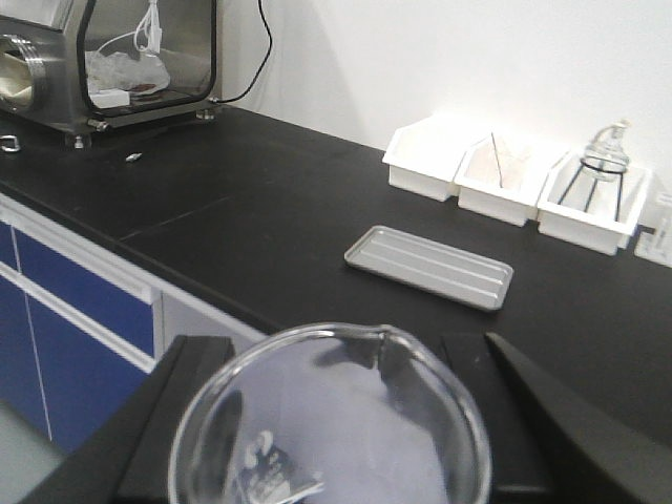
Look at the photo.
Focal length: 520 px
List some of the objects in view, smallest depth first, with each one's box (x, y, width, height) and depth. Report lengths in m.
- glass flask: [168, 323, 323, 181]; 0.100 m
- silver metal tray: [344, 226, 169, 85]; 0.761 m
- white plastic bin: [539, 153, 112, 102]; 0.897 m
- glass flask: [582, 120, 48, 62]; 0.931 m
- glove box: [0, 0, 219, 143]; 1.027 m
- blue cabinet: [29, 299, 117, 153]; 1.033 m
- blue cabinet: [0, 222, 17, 47]; 1.048 m
- white plastic bin: [455, 133, 113, 93]; 1.087 m
- white power strip: [89, 88, 41, 20]; 1.144 m
- white plastic bin: [383, 114, 105, 88]; 1.191 m
- blue cabinet: [0, 276, 48, 158]; 1.233 m
- clear plastic bag: [85, 51, 85, 45]; 1.238 m

